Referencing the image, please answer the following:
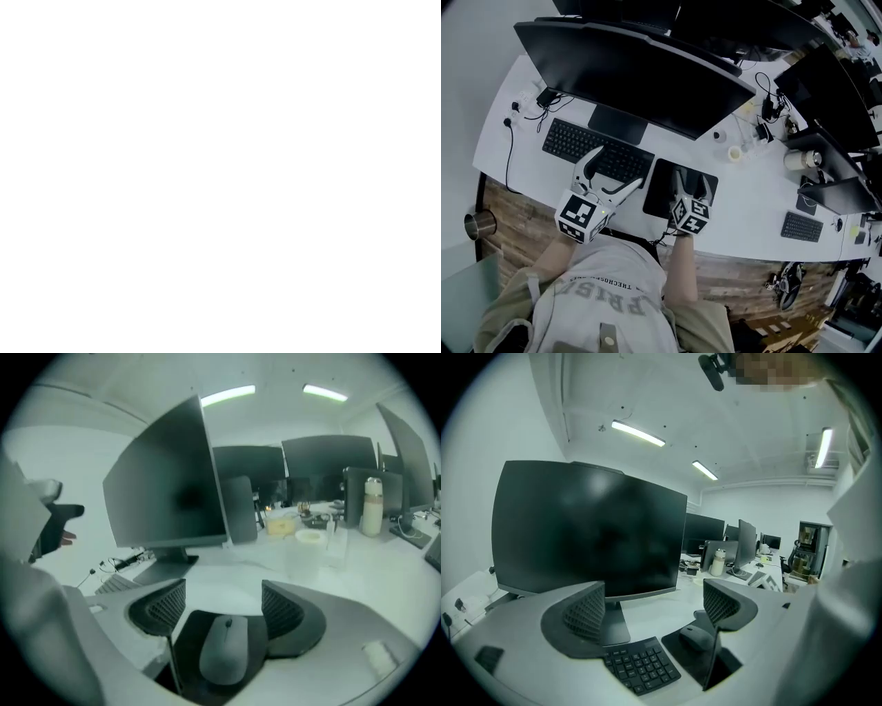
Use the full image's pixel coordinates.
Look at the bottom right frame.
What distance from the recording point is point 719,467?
3.124 metres

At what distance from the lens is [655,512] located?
0.896 ft

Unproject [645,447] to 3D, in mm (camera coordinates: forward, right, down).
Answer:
(2614, -451, -2459)

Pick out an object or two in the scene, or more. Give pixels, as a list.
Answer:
- keyboard [640,667]
- mouse [694,637]

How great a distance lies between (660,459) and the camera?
3.131 m

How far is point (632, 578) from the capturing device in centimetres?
24.8

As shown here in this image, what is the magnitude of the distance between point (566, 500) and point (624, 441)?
3.406m

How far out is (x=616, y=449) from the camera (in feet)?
8.490

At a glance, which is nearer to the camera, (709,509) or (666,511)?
(666,511)

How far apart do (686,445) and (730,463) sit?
162.6 centimetres

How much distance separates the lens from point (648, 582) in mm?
272

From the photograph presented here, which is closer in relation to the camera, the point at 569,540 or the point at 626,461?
the point at 569,540

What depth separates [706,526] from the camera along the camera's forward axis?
96.7 centimetres

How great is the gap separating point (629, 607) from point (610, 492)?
1.320 feet

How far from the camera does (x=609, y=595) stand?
0.219 meters

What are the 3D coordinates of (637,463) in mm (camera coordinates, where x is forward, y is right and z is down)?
(2987, -730, -2120)

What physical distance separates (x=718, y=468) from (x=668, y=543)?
4.205 metres
